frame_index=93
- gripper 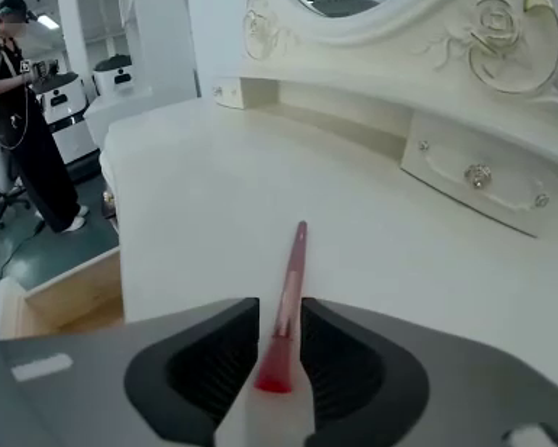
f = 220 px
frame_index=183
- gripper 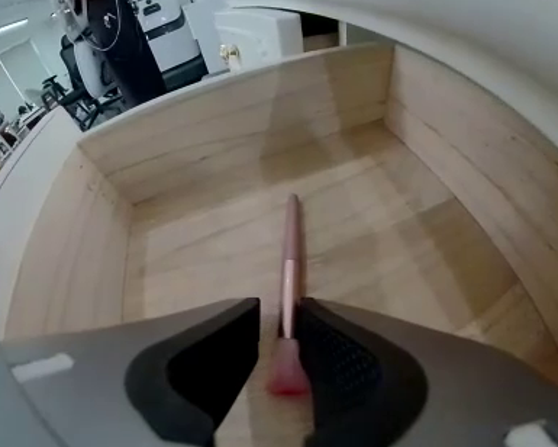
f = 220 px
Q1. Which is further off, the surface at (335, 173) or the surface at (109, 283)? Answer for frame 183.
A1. the surface at (335, 173)

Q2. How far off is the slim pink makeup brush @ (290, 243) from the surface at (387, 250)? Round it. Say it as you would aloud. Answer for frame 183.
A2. seven centimetres

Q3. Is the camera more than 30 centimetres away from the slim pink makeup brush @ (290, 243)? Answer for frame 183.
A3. no

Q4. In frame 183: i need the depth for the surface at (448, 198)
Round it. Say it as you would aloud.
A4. fourteen centimetres

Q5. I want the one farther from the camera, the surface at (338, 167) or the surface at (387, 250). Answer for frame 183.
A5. the surface at (338, 167)

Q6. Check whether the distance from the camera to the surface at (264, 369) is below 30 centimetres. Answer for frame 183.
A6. yes

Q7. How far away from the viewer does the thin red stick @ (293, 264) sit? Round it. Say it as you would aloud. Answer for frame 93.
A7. fifteen centimetres

